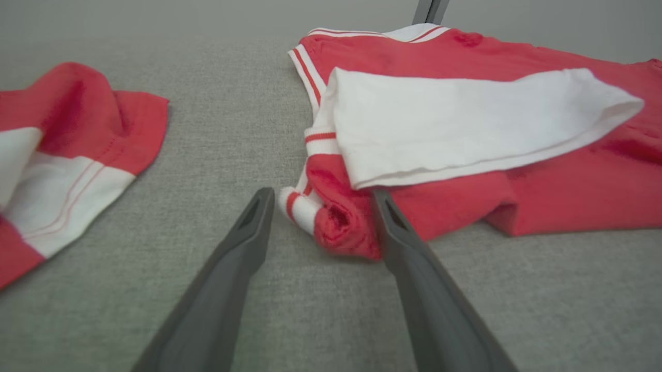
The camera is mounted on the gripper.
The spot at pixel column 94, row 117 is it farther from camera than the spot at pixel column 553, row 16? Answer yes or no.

no

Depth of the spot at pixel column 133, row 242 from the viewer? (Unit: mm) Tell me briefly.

Approximately 97 millimeters.

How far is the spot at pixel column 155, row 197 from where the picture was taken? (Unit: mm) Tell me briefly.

Close to 110 millimeters.

